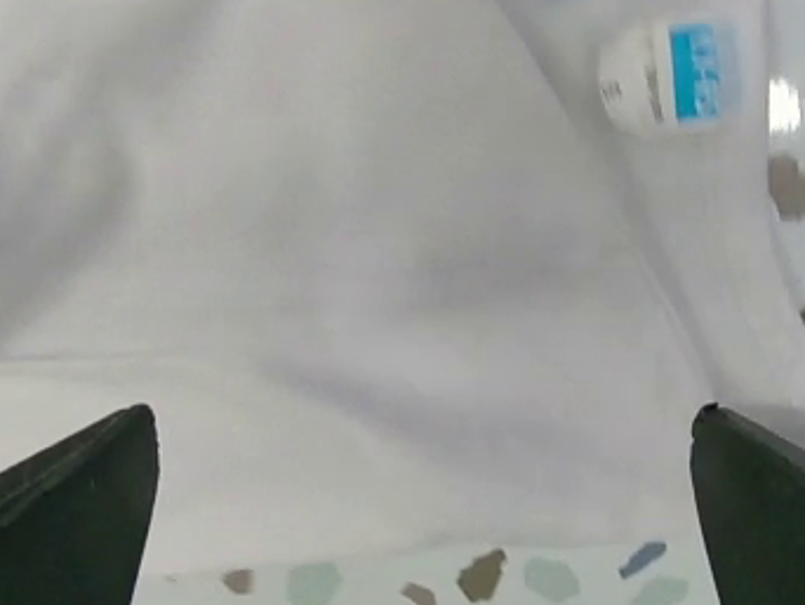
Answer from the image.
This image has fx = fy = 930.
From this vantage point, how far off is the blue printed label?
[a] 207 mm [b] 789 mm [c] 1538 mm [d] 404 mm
[a] 207 mm
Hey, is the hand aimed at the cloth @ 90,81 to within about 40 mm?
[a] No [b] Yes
[a] No
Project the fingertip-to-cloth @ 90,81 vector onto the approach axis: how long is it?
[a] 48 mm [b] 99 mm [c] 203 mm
[b] 99 mm
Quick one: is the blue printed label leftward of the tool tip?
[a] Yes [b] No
[b] No
